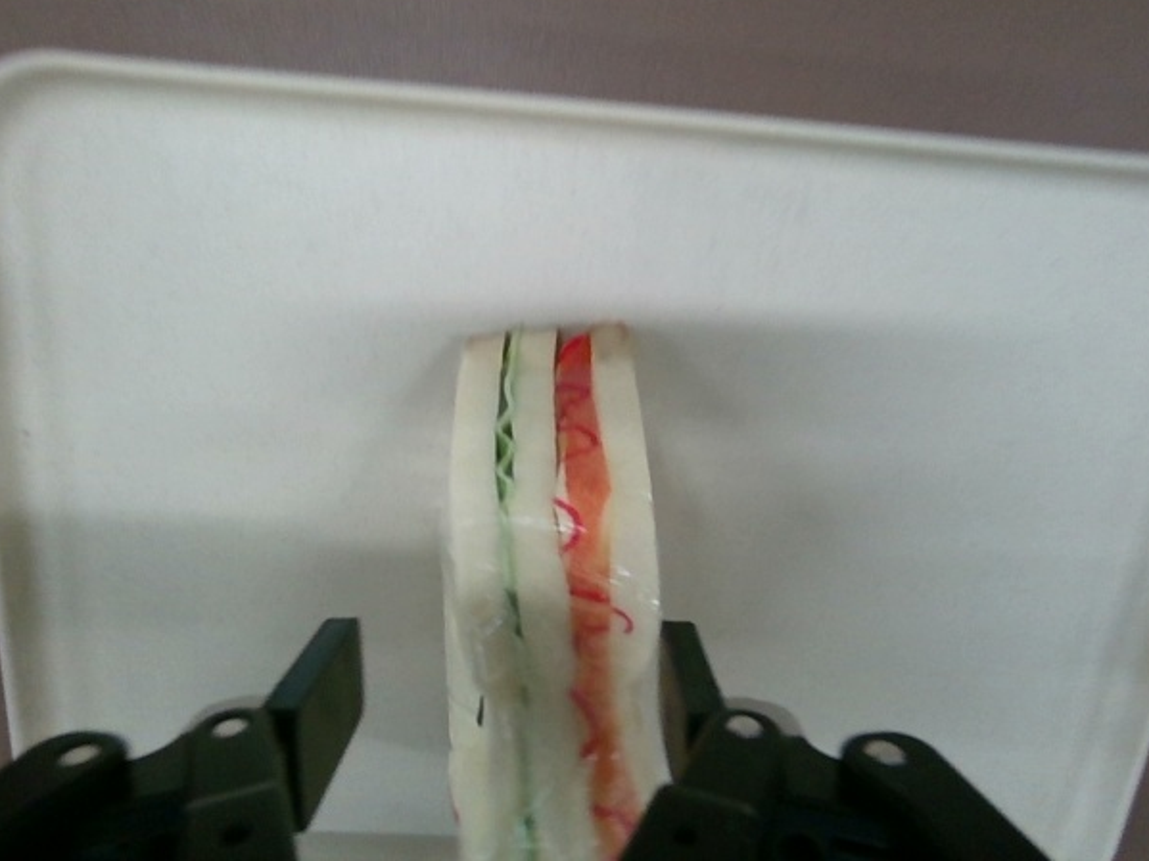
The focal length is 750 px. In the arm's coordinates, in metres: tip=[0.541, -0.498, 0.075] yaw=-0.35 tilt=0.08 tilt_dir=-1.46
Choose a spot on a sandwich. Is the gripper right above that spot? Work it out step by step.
Sandwich: at (555, 574)
Going straight down, the gripper lands at: (514, 648)
Error right in the picture ~ 0.010 m
Error up in the picture ~ 0.021 m
Picture right, in the arm's axes = (cos(yaw), sin(yaw)) = (cos(-0.35), sin(-0.35)) = (0.939, -0.343)
Picture up, in the arm's axes = (-sin(yaw), cos(yaw)) = (0.343, 0.939)
Move = error right * picture right + error up * picture up = 0.010 * (0.939, -0.343) + 0.021 * (0.343, 0.939) = (0.017, 0.016) m
New position = tip + move = (0.541, -0.498) + (0.017, 0.016) = (0.558, -0.482) m
Distance to move = sqrt(0.017**2 + 0.016**2) = 0.023 m
Lined up (within 0.02 m)? 0.023 >= 0.02, so no
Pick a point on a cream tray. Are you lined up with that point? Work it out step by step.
Cream tray: at (238, 248)
Going straight down, the gripper lands at: (514, 648)
Error right in the picture ~ -0.076 m
Error up in the picture ~ 0.086 m
Picture right, in the arm's axes = (cos(yaw), sin(yaw)) = (cos(-0.35), sin(-0.35)) = (0.939, -0.343)
Picture up, in the arm's axes = (-sin(yaw), cos(yaw)) = (0.343, 0.939)
Move = error right * picture right + error up * picture up = -0.076 * (0.939, -0.343) + 0.086 * (0.343, 0.939) = (-0.042, 0.107) m
New position = tip + move = (0.541, -0.498) + (-0.042, 0.107) = (0.499, -0.391) m
Distance to move = sqrt((-0.042)**2 + 0.107**2) = 0.115 m
Lined up (within 0.02 m)? 0.115 >= 0.02, so no
